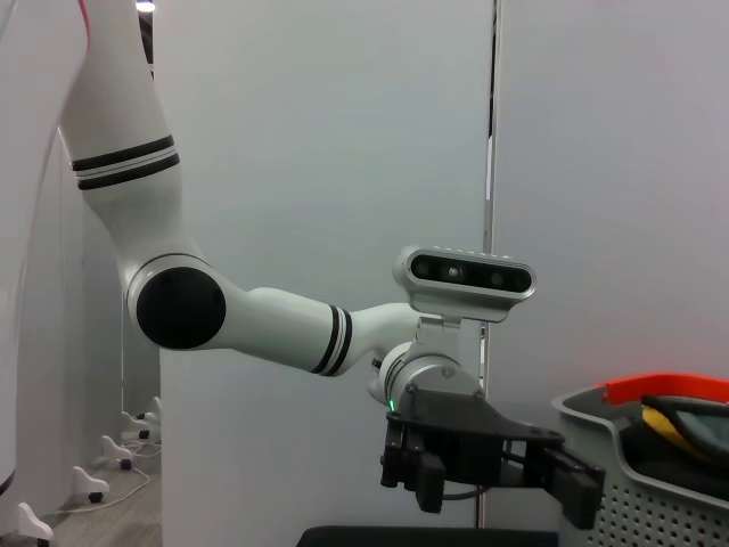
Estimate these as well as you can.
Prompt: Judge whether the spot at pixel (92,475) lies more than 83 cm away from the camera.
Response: yes

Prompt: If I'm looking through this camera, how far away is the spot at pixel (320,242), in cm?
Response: 77.4

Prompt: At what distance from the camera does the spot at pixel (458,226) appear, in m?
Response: 0.765

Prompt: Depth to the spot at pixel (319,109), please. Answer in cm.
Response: 75.8

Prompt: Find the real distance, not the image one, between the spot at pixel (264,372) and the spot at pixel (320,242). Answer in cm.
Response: 16.1

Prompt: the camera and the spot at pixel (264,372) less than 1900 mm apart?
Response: yes

